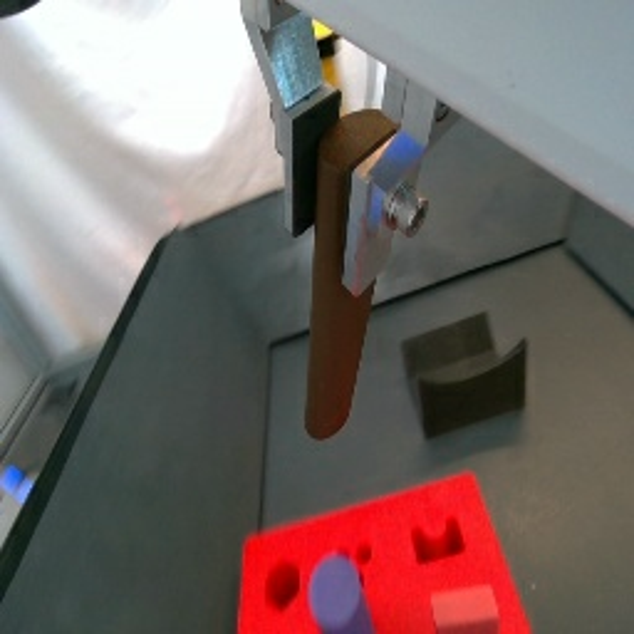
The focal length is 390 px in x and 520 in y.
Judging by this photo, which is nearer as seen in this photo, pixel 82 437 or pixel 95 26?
pixel 82 437

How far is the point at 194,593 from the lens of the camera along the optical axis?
364 millimetres

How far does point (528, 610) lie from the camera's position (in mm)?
328

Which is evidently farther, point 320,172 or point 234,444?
point 234,444

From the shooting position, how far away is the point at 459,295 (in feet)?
2.02

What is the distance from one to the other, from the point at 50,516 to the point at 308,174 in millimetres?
338

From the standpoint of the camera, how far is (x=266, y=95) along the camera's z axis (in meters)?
0.72

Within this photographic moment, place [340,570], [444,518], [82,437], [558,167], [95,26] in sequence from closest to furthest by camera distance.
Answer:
[558,167]
[340,570]
[444,518]
[82,437]
[95,26]

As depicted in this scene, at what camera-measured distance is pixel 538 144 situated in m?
0.07

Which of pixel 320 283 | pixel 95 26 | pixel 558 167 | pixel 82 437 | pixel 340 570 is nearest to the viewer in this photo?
pixel 558 167

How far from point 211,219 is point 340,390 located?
57.9 cm

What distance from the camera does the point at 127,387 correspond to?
44.9cm

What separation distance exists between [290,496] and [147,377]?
207mm

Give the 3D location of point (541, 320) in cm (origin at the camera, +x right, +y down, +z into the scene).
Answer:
(31.9, 0.1, 53.1)

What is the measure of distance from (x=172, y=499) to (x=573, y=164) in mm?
422

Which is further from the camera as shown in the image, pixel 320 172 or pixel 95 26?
pixel 95 26

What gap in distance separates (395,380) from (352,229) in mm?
441

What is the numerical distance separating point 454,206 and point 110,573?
610 mm

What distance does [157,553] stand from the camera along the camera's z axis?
36.5 cm

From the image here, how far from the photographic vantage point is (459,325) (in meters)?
0.52

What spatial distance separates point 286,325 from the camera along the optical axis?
670mm

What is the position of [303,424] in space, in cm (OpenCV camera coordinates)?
(-0.9, 10.9, 54.0)

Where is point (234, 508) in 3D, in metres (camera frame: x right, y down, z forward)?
(-0.086, 0.162, 0.442)
